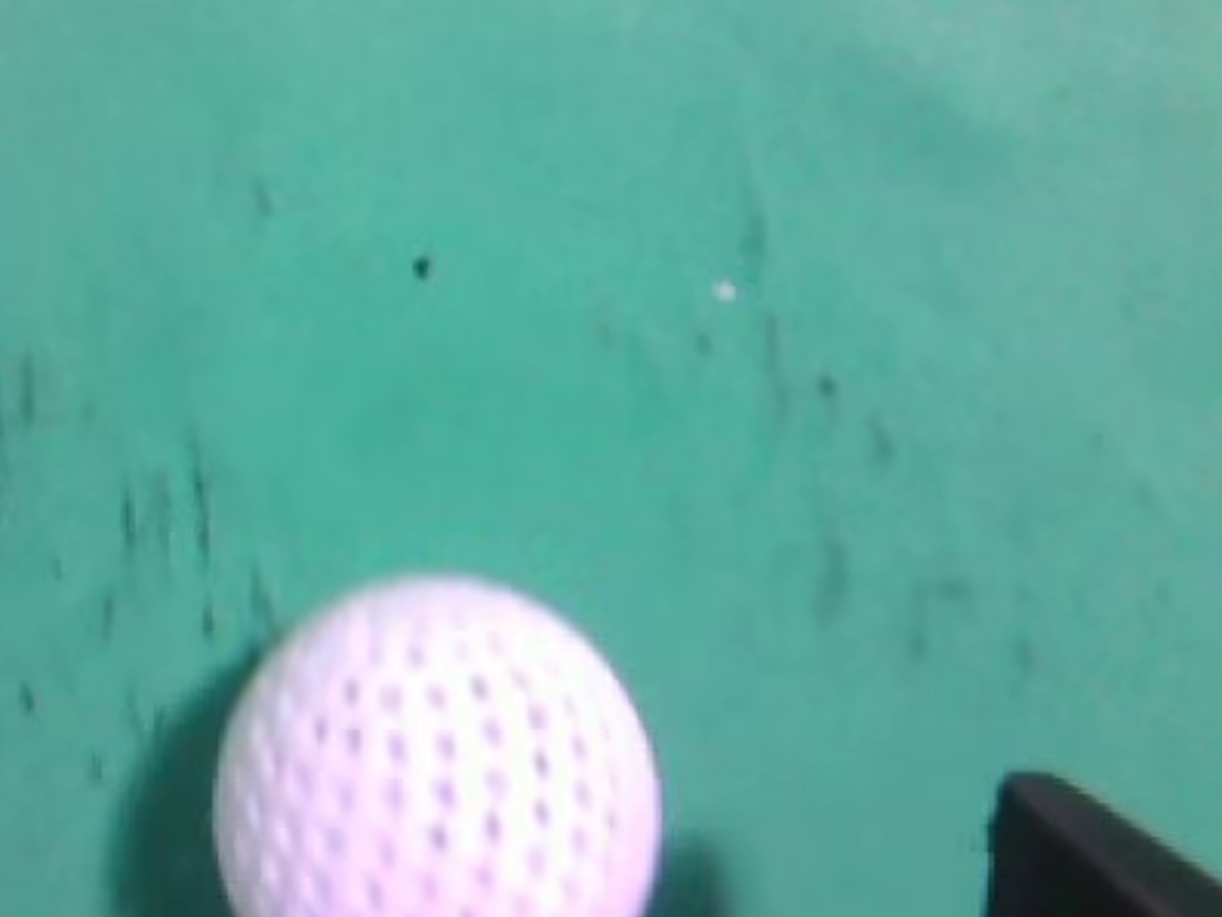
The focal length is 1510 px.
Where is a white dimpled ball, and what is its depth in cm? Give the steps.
Location: (435, 792)
Endpoints: (217, 813), (660, 813)
Span in the image = 660 − 217 = 443 px
True span ≈ 3.9 cm
Depth = focal length × true span / span in the image = 1510 × 3.9 / 443 = 13.3 cm
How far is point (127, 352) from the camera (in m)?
0.154
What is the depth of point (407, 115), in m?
0.153
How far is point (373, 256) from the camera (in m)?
0.154
